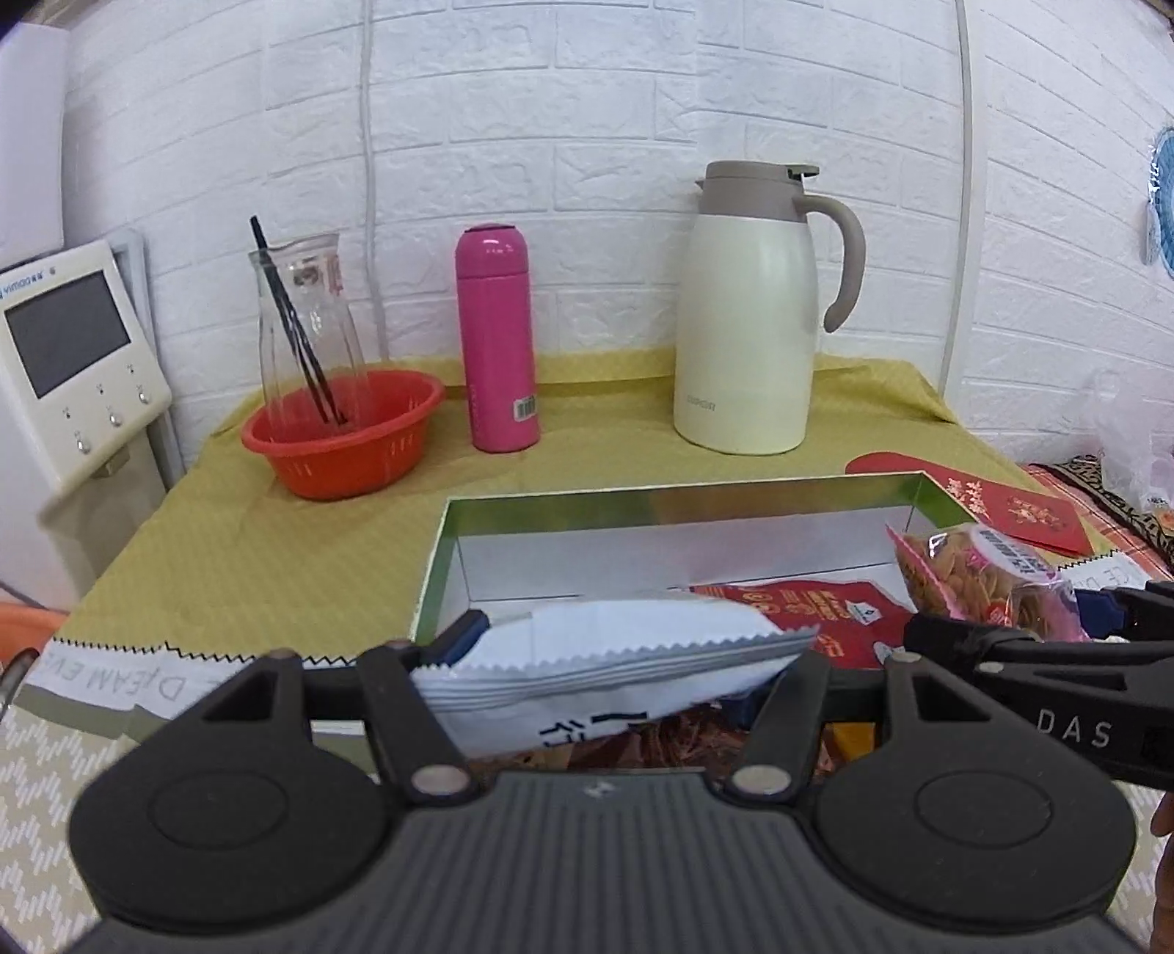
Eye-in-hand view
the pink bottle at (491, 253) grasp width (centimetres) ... 6.1
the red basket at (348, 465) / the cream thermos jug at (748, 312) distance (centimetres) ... 34.3
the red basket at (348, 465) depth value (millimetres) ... 386
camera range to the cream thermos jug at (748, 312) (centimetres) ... 43.0
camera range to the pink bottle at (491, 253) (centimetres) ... 41.0
